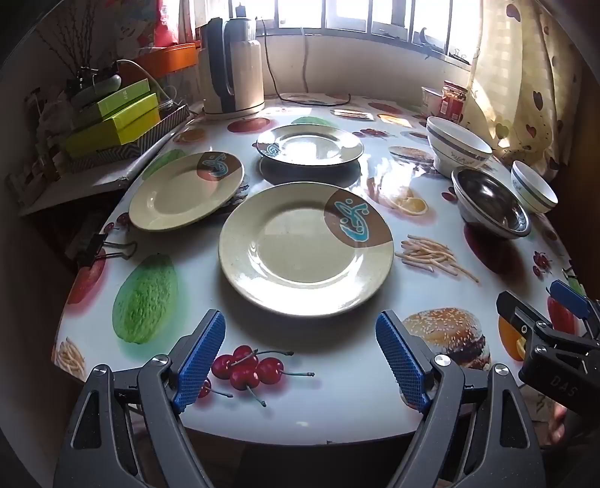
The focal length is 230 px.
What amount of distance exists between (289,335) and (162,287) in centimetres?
11.7

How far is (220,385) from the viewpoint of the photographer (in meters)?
0.129

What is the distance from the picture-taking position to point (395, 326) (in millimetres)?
90

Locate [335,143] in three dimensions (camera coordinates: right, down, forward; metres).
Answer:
(0.056, -0.162, 0.314)

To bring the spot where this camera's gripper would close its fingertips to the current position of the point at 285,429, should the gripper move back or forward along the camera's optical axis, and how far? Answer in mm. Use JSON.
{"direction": "back", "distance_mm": 19}

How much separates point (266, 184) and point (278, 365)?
0.640ft

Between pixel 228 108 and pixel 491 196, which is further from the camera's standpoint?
pixel 228 108

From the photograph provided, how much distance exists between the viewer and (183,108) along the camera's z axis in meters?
0.449

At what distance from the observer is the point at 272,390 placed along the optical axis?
12.8cm

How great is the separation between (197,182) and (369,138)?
28.8 cm

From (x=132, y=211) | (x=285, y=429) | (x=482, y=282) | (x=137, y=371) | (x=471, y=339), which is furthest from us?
(x=132, y=211)

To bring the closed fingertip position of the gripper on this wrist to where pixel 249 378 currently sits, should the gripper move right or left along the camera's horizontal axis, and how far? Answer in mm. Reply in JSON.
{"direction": "left", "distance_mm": 32}

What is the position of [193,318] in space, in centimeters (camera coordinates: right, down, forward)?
(-8.0, 5.1, 15.9)

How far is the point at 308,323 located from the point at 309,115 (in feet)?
1.399

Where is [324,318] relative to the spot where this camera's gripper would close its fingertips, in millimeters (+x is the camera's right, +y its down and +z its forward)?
(19, 13, 30)

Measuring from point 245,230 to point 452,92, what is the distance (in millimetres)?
563

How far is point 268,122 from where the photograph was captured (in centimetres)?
39.1

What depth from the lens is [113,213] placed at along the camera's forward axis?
24.1cm

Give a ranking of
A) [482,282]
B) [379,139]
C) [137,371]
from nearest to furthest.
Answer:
1. [137,371]
2. [482,282]
3. [379,139]

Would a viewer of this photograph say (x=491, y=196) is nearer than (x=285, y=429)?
No

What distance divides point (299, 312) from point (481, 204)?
288 millimetres

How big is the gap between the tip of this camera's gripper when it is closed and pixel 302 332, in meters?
0.032

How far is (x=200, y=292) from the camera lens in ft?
0.570

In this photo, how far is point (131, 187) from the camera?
27.6 cm

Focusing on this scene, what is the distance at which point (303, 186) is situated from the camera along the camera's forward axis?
23.5 cm

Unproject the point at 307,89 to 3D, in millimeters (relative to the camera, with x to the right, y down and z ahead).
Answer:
(29, -515, 597)
